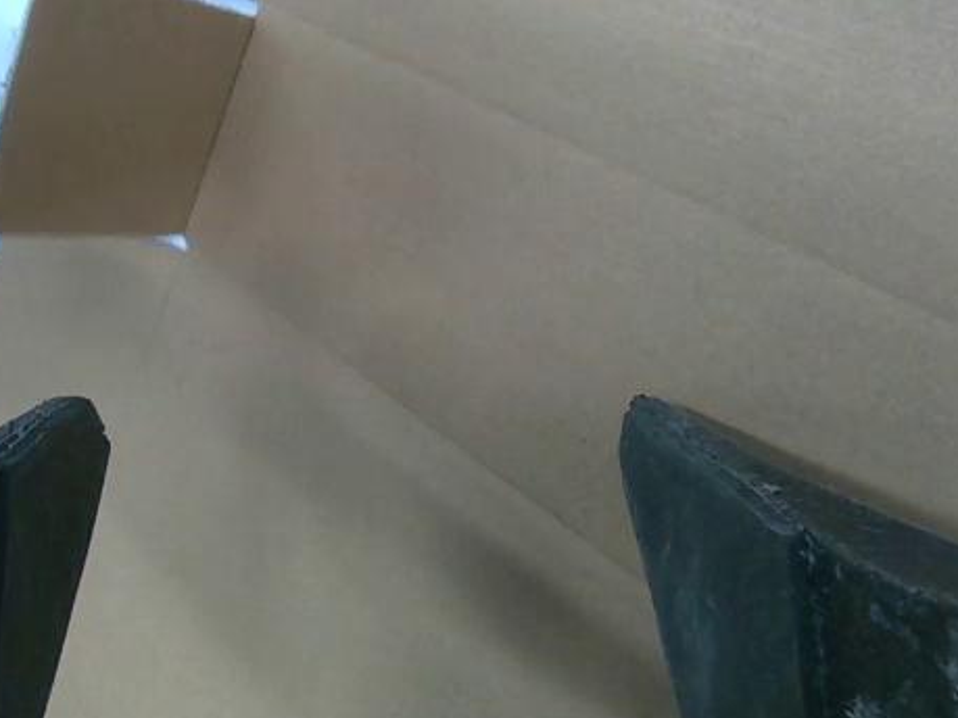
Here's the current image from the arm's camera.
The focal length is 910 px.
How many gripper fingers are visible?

Two gripper fingers are visible.

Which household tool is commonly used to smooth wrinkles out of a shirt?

A clothes iron

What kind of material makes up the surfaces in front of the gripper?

Plain brown cardboard

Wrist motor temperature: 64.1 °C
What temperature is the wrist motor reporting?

The wrist motor is reporting 64.1 °C.

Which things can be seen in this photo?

Two dark gripper fingers and the brown cardboard panels of what looks like an open box.

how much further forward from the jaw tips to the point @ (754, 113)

About 3.3 centimeters along the axis.

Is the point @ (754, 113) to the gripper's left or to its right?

Right, I think.

